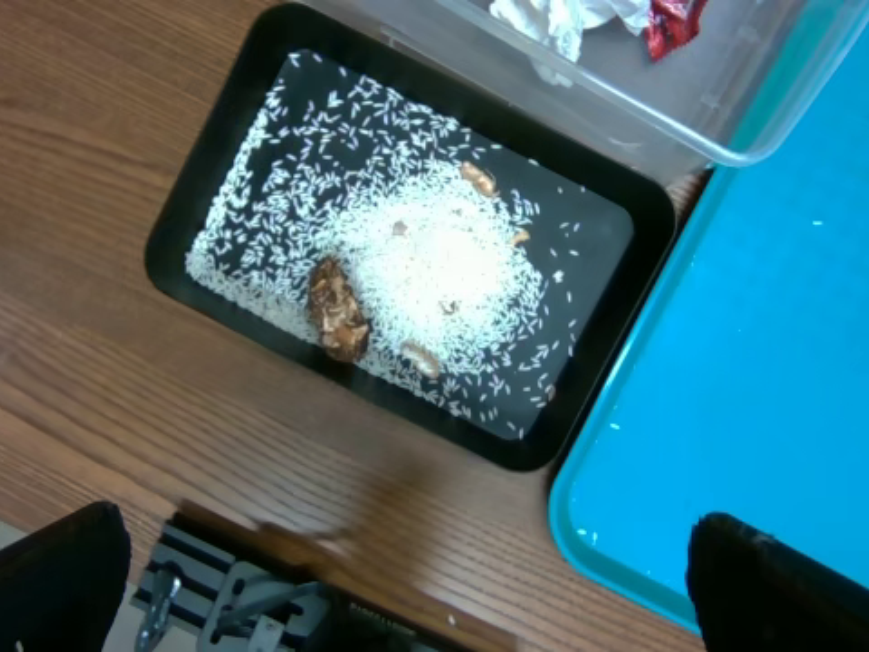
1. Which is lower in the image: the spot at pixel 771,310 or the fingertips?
The fingertips.
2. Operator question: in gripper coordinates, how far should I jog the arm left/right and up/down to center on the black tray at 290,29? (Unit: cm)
7.3 cm to the left, then 7.8 cm up.
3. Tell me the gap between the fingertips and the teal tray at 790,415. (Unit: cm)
36.7 cm.
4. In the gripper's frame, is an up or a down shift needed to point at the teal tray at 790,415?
Down.
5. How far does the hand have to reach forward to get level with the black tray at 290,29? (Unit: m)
0.326 m.
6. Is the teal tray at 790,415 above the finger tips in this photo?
Yes.
